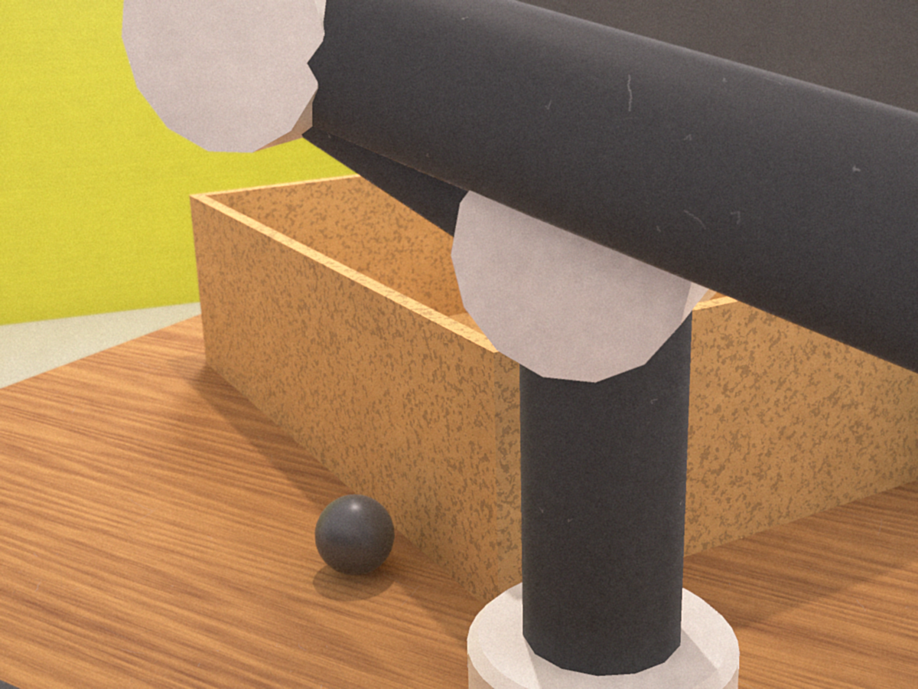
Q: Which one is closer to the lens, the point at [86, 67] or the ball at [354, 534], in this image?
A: the ball at [354, 534]
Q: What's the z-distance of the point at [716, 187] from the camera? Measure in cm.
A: about 28.3 cm
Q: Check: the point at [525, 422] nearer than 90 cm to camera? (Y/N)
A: Y
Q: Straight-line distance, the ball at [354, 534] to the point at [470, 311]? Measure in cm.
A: about 19.1 cm
